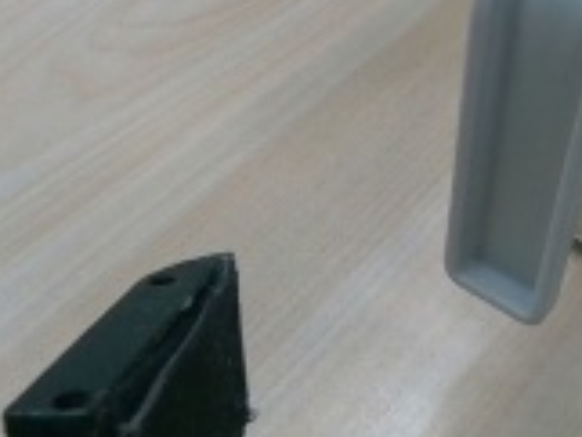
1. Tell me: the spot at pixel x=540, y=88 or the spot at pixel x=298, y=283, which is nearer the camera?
The spot at pixel x=540, y=88, I think.
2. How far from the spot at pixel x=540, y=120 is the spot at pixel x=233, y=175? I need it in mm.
About 104 millimeters, straight-line.
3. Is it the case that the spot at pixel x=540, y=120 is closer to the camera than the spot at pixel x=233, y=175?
yes
